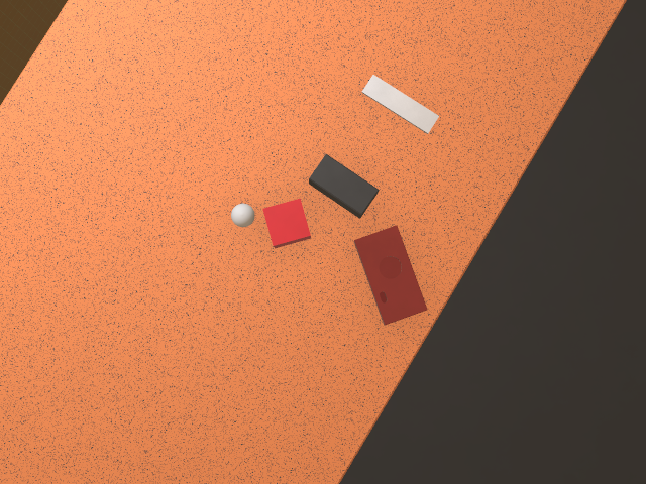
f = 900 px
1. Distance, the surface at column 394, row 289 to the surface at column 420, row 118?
200 millimetres.
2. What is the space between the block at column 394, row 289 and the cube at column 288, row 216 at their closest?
49 millimetres.
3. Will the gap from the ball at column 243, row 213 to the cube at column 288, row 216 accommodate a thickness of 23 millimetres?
No.
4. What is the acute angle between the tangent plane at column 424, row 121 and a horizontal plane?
0 deg.
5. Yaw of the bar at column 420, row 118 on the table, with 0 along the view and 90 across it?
62 deg.
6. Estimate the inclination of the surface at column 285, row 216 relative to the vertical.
90 deg.
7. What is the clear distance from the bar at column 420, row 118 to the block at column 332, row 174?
89 millimetres.
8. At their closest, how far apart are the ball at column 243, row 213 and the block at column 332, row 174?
69 millimetres.
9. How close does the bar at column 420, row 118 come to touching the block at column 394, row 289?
113 millimetres.
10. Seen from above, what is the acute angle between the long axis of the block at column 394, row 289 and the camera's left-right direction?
70 deg.
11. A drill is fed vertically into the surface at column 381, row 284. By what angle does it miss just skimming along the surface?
90 deg.
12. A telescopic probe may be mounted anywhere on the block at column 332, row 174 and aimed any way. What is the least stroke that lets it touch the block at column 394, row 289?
22 millimetres.
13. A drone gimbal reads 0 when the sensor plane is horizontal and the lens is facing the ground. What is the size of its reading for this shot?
4 deg.
